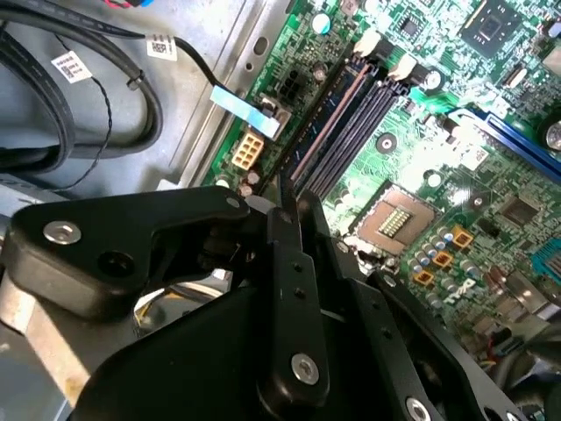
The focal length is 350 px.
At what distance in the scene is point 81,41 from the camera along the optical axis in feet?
0.508

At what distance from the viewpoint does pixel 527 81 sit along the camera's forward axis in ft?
0.591

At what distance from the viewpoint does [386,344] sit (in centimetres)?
7.7

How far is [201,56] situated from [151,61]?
31mm

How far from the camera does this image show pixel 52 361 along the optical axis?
2.48 inches

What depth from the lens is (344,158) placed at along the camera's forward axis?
0.630 feet

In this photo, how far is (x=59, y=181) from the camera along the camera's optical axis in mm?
213

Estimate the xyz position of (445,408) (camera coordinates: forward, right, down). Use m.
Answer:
(0.083, 0.040, 0.048)

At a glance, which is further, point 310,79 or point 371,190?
point 371,190

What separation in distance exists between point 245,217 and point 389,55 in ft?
0.340

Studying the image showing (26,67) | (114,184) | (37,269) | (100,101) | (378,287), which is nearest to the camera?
(37,269)

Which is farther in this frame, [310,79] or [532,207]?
[532,207]

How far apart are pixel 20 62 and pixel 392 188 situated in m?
0.194

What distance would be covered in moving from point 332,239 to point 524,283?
192mm

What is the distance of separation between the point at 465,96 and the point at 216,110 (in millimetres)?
134

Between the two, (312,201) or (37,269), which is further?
(312,201)

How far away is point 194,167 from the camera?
0.208 metres

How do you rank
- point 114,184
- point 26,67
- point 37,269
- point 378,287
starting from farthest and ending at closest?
point 114,184 → point 26,67 → point 378,287 → point 37,269

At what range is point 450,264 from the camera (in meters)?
0.241

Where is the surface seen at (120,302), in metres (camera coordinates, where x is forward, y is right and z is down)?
(0.065, -0.030, 0.017)

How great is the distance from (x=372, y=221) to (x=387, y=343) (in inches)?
5.77

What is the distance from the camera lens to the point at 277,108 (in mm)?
177

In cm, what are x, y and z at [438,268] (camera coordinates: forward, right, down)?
(24.2, 11.1, 4.1)
